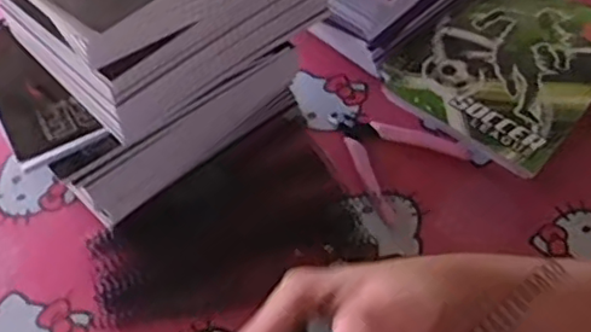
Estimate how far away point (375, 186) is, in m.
0.600
